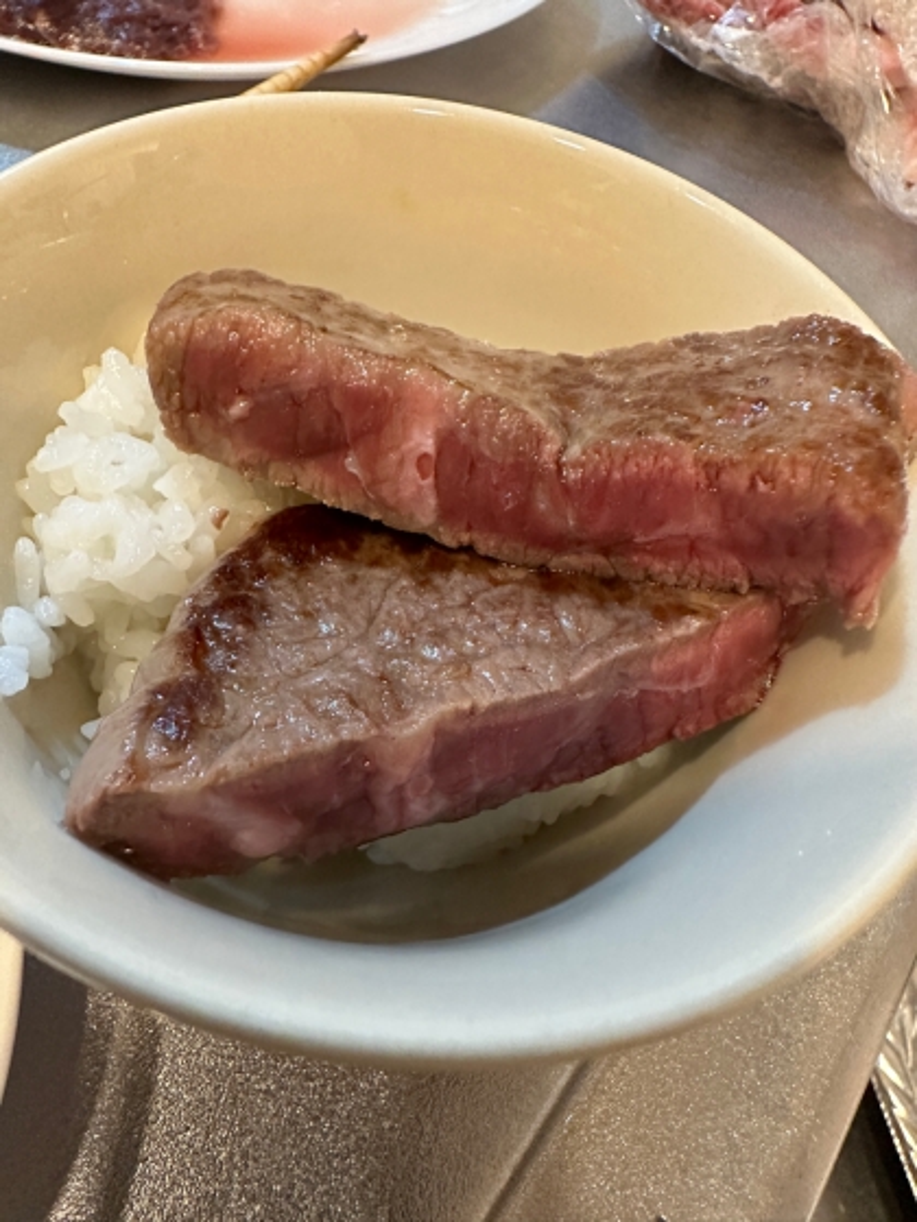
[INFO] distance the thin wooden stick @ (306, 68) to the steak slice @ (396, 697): 12.9cm
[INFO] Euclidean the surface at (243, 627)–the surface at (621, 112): 19.4cm
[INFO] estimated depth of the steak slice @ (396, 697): 15.7cm
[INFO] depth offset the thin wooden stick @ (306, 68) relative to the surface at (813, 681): 7.1cm
